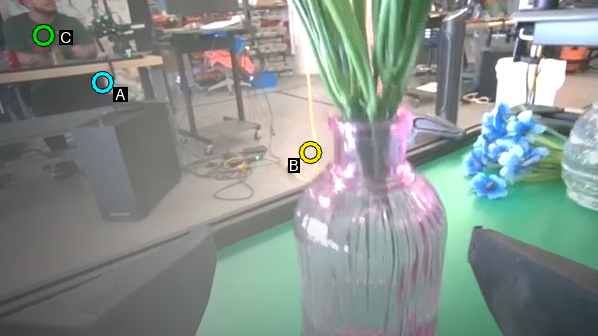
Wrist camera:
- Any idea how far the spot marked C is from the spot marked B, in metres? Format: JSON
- {"answer_m": 2.01}
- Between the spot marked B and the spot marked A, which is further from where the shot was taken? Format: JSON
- {"answer": "spot marked B"}
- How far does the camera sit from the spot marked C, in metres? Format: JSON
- {"answer_m": 2.46}
